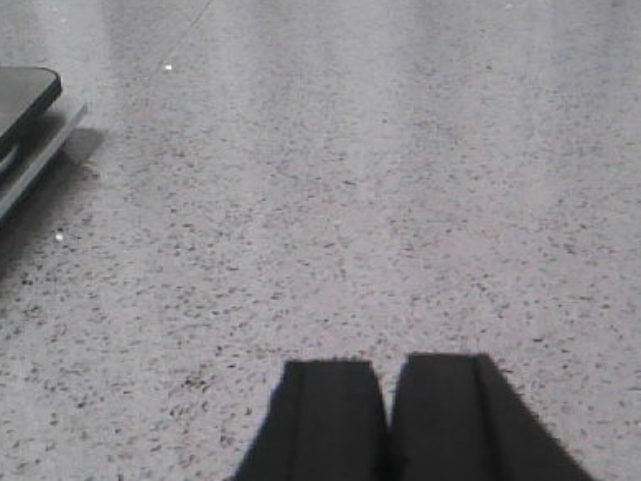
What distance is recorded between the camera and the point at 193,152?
0.39 m

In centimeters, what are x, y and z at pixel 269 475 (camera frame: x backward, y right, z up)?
(-8.4, -0.5, -2.4)

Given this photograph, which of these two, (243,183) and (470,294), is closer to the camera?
(470,294)

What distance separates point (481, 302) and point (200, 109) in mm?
224

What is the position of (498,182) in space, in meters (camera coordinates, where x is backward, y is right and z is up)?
(-0.348, 0.077, 0.025)

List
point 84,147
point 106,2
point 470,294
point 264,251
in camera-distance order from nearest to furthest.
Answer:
1. point 470,294
2. point 264,251
3. point 84,147
4. point 106,2

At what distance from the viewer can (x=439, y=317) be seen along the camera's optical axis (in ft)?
0.88

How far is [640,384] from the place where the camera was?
0.23 meters

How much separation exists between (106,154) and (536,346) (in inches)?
9.16

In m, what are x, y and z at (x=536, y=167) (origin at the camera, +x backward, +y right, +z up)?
(-0.359, 0.097, 0.033)

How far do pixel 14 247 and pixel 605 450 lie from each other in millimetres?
226

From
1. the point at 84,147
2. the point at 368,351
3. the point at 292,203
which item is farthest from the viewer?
the point at 84,147

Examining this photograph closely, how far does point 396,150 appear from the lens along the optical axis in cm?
38.1

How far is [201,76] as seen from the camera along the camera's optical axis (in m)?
0.48

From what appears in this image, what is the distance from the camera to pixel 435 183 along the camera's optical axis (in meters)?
0.35

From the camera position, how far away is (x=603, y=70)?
1.526ft

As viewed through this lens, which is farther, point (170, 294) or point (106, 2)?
point (106, 2)

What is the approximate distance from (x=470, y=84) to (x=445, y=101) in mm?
30

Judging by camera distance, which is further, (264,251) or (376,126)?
(376,126)

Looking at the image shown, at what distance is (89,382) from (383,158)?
6.99 inches

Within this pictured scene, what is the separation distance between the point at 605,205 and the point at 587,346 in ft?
0.31

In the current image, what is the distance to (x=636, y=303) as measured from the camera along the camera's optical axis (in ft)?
0.88

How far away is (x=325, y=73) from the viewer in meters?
0.48
